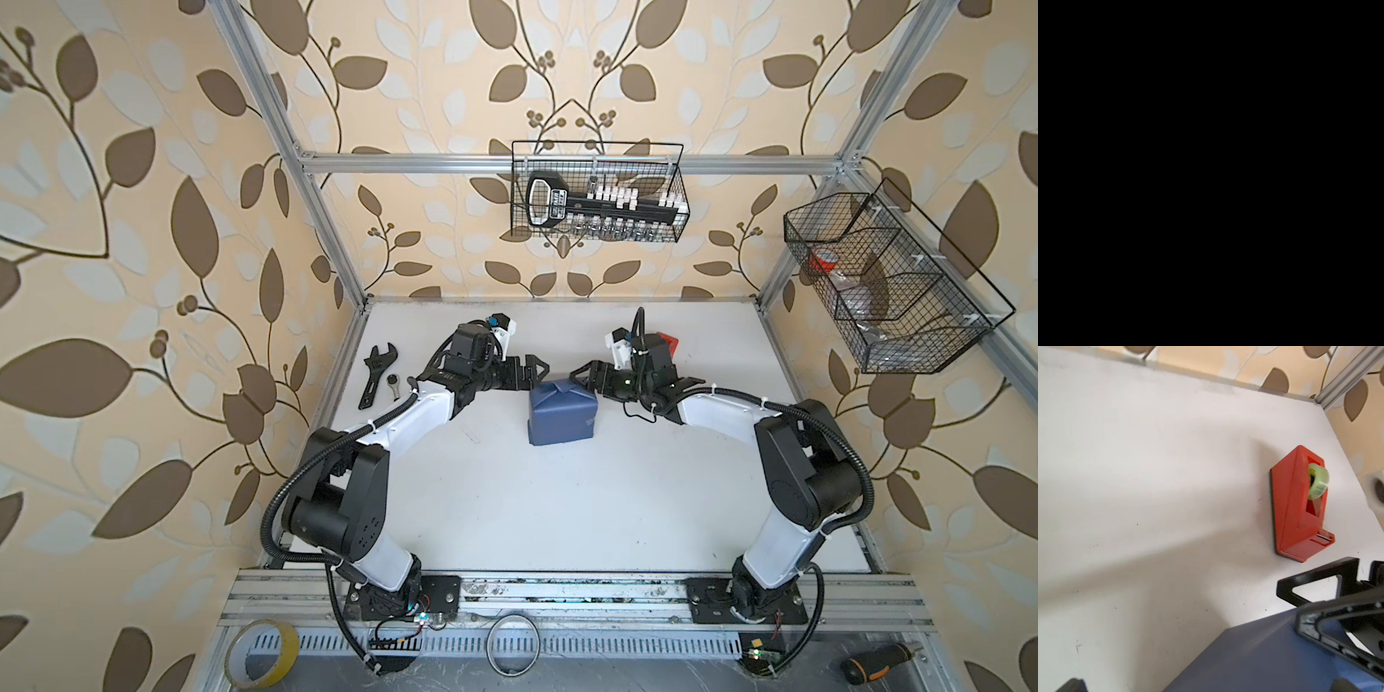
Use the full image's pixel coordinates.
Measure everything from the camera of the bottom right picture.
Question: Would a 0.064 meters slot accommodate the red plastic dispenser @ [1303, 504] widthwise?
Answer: No.

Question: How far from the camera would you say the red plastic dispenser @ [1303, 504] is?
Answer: It's about 350 millimeters away.

